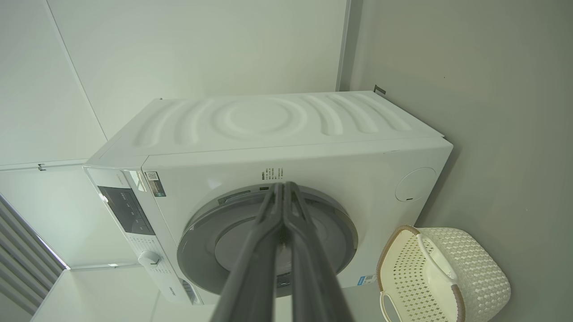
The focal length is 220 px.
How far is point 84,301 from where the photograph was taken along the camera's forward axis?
1.216m

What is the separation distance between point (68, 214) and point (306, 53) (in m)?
1.494

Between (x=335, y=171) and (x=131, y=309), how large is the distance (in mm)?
1456

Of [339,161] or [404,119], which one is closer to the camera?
[339,161]

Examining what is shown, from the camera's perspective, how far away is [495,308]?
38.3 centimetres

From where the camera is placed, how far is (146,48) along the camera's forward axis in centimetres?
83.9

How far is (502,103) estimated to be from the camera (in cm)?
41.4

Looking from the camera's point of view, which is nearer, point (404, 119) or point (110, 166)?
point (110, 166)

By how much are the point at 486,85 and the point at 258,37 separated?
76.0cm

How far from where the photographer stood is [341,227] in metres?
0.538

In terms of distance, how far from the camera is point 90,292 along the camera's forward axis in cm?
126.2

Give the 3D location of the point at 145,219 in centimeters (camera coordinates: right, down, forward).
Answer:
(-31.8, 13.0, 49.3)

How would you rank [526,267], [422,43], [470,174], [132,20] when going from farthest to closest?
[132,20] > [422,43] > [470,174] > [526,267]

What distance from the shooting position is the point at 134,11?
77.4 centimetres

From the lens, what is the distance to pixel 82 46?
80.3 centimetres

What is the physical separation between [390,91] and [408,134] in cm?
30.0

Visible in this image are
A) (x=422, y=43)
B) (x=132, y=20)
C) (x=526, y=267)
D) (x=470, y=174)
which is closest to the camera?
(x=526, y=267)

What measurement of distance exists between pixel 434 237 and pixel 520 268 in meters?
0.150

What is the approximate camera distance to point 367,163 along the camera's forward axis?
0.489 metres

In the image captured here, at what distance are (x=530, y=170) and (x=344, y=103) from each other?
1.504 ft

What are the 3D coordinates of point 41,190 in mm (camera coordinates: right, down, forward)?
(-1248, 145, 1066)

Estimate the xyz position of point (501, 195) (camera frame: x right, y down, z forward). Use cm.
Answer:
(42.8, 6.7, 42.8)

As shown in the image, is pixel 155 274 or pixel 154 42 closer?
pixel 155 274
